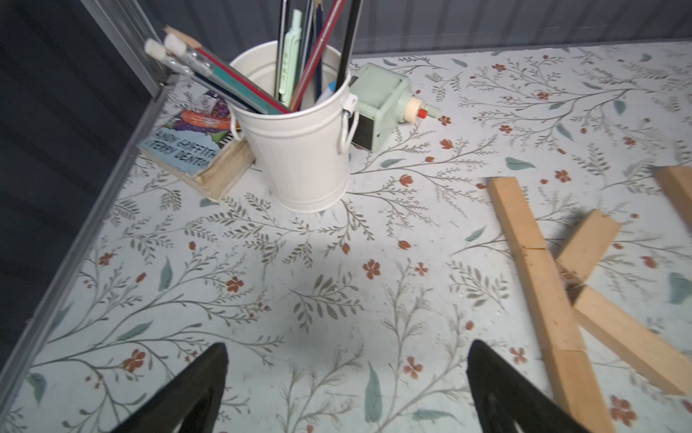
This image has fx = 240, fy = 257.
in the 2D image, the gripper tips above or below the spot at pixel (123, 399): above
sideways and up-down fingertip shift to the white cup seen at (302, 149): 0.03 meters to the left / 0.05 meters up
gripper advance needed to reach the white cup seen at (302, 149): 0.13 meters
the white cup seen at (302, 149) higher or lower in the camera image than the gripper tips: higher
